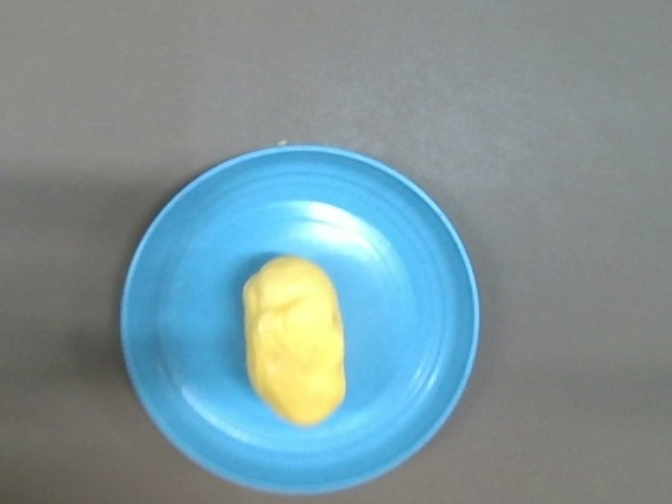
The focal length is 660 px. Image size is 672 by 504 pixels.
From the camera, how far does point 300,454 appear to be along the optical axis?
37.8cm

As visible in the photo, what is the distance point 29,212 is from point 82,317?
68 mm

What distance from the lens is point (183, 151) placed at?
0.366 m

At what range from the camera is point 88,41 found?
35.5 centimetres

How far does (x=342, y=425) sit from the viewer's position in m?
0.382

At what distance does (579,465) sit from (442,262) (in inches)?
6.23

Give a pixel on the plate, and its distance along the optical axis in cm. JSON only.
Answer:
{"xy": [425, 388], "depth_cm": 37.7}

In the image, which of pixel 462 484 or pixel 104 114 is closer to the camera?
pixel 104 114

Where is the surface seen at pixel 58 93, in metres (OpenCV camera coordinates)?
(-0.155, -0.088, 0.357)

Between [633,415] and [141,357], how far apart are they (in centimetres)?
29.4

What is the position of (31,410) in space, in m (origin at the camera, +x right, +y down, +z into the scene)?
(-0.185, 0.096, 0.375)

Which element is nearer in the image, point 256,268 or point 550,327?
point 256,268

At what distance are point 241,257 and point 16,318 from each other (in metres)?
0.140

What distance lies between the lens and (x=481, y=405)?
39.8 centimetres

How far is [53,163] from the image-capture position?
361 mm

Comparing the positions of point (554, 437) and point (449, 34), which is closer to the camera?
point (449, 34)

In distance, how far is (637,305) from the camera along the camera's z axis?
1.308ft

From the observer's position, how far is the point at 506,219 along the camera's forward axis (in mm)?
387
